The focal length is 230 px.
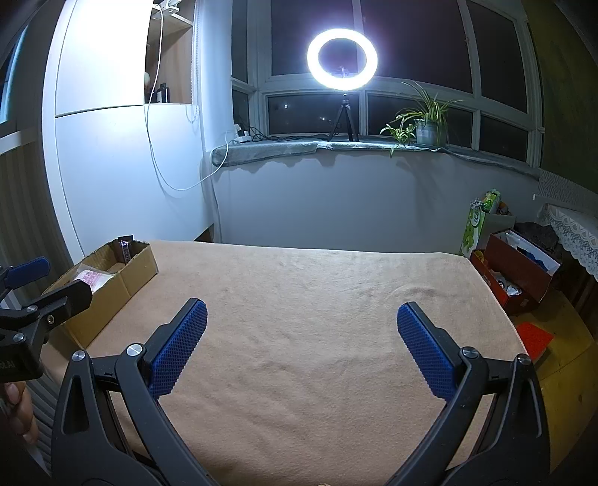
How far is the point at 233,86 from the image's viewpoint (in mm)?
1035

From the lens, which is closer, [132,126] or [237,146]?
[132,126]

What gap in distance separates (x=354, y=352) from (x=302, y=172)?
69.8 cm

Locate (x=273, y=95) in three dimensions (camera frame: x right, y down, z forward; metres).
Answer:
(-0.185, -0.995, 1.395)

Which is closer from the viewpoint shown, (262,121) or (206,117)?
(206,117)

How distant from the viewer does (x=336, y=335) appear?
285 millimetres

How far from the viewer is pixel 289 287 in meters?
0.382

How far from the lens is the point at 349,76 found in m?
0.710

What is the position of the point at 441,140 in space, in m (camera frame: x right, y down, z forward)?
(0.539, -0.363, 0.695)

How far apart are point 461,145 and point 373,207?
1191 millimetres

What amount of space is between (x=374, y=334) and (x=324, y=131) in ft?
4.870

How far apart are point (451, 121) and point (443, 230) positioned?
103.5cm

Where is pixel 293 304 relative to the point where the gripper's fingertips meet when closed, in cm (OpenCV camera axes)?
(-1.0, 6.8, 21.6)

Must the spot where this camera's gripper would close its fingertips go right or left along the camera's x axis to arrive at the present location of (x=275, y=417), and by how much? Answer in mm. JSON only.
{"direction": "left", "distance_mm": 26}

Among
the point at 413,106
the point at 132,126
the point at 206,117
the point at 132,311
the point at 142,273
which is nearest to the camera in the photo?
the point at 132,311

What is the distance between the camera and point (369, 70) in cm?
67.2

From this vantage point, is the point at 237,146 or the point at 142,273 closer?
the point at 142,273

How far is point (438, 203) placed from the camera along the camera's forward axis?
79.9 cm

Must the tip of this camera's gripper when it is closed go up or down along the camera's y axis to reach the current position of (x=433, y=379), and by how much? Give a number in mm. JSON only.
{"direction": "down", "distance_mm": 18}

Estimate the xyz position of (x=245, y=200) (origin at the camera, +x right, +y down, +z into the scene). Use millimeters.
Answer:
(-220, -147, 916)

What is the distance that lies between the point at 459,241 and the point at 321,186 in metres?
0.671

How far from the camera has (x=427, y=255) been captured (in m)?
0.441

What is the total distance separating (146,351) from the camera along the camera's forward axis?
0.062 metres

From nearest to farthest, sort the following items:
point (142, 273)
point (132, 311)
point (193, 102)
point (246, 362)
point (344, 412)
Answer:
1. point (344, 412)
2. point (246, 362)
3. point (132, 311)
4. point (142, 273)
5. point (193, 102)

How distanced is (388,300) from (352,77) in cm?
79.8

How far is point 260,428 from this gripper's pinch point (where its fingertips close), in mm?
164

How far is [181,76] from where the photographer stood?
687 mm
